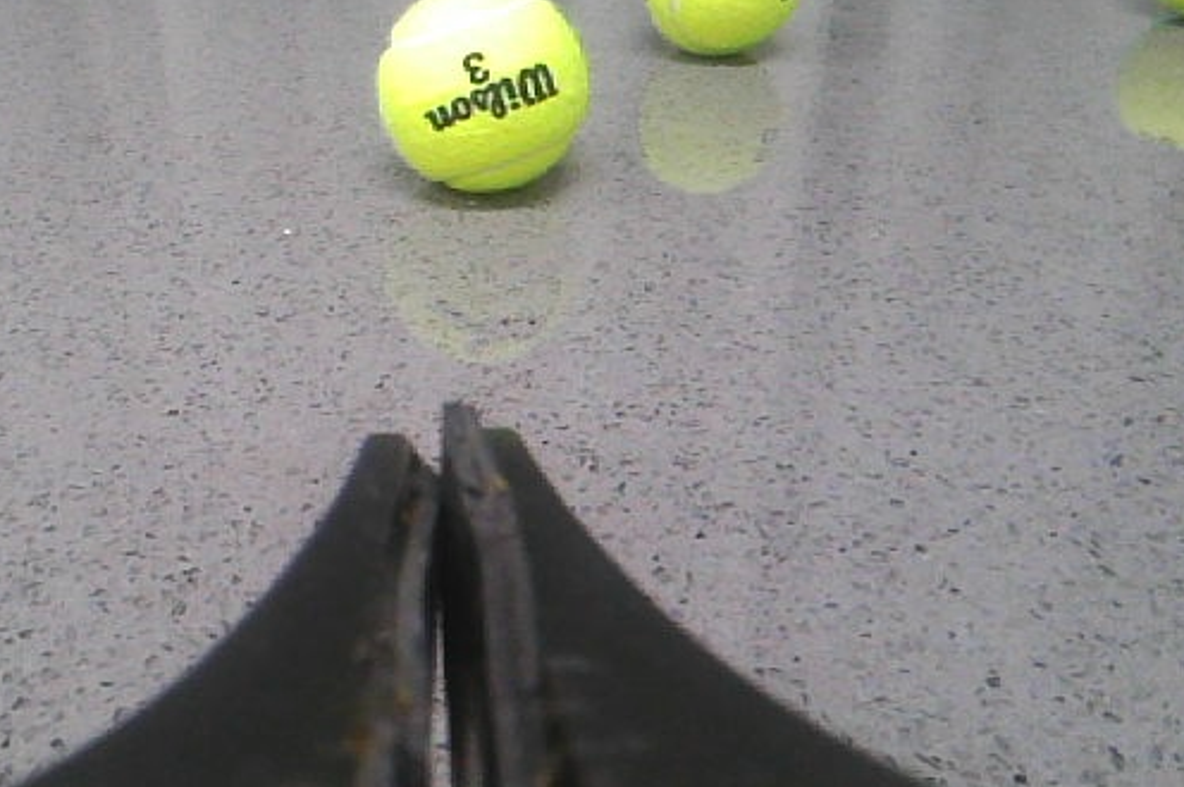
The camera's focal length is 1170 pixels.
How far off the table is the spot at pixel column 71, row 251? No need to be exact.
0 mm

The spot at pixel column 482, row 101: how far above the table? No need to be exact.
37 mm

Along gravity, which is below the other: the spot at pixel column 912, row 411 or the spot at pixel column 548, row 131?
The spot at pixel column 912, row 411

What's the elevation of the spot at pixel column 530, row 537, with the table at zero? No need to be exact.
91 mm

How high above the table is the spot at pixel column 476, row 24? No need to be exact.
57 mm

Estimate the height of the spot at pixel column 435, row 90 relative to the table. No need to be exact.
40 mm

